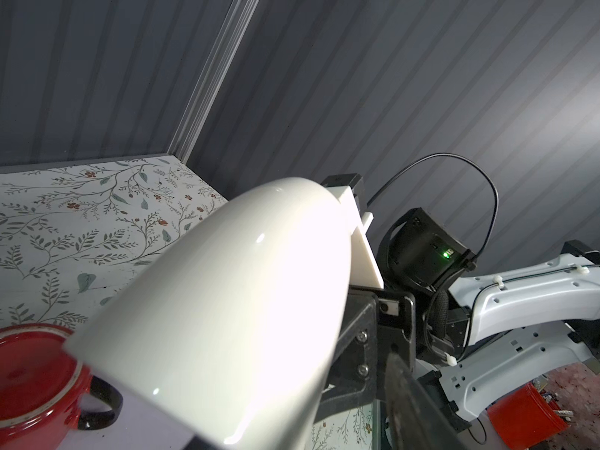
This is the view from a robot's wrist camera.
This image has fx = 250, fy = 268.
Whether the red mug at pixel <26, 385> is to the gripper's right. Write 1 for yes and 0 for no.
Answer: 0
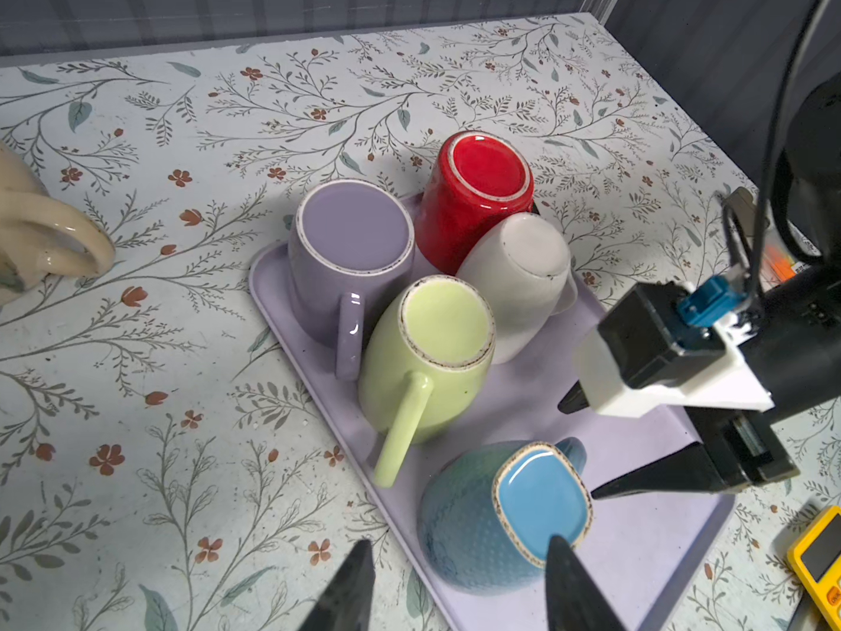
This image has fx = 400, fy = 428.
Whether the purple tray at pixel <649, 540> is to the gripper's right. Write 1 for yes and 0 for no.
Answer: 1
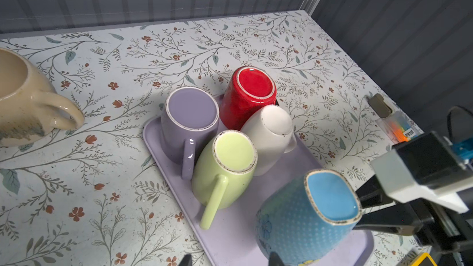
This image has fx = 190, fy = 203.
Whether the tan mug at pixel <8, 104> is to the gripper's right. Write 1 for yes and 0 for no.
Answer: 0
